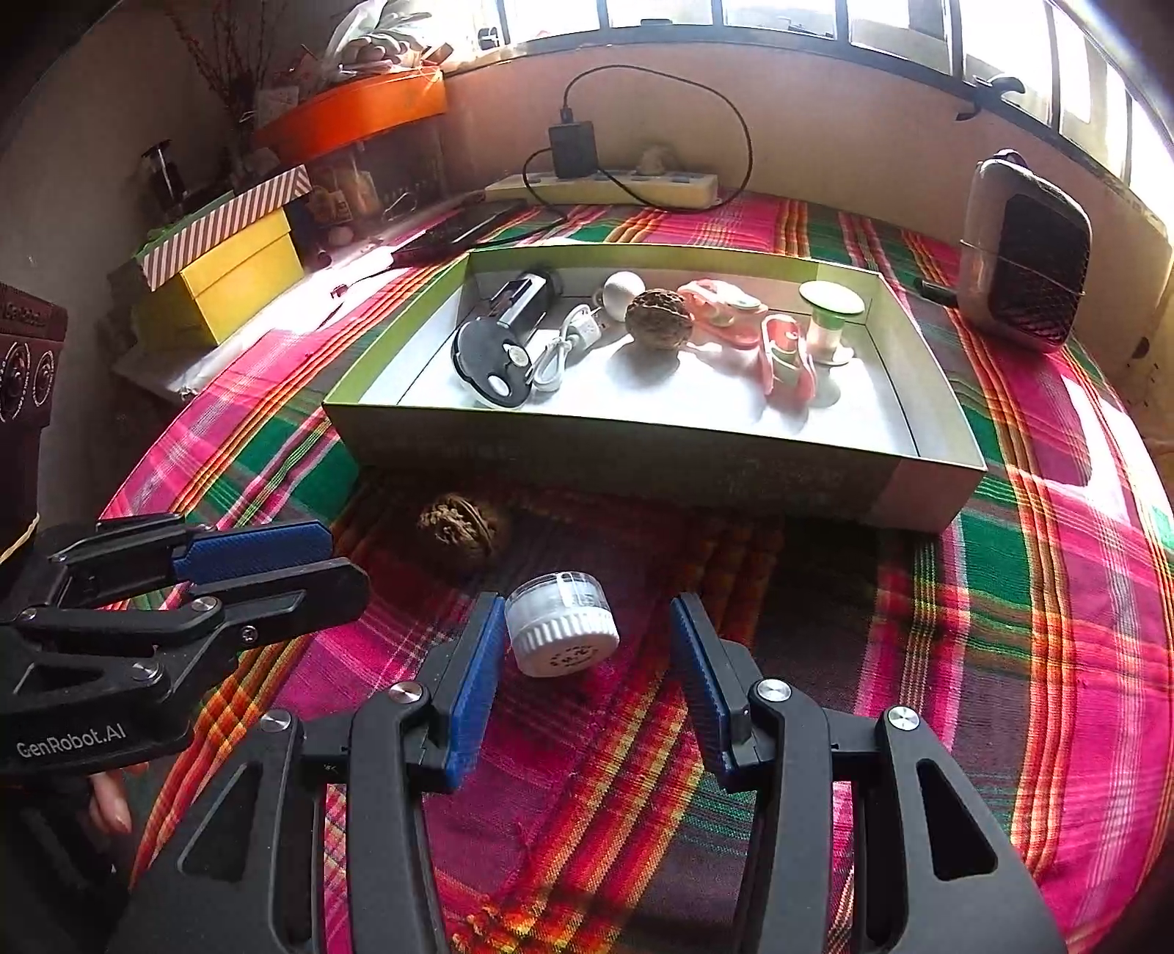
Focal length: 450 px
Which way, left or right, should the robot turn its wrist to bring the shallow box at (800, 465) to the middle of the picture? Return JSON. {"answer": "right"}
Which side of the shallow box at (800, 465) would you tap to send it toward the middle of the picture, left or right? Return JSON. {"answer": "right"}
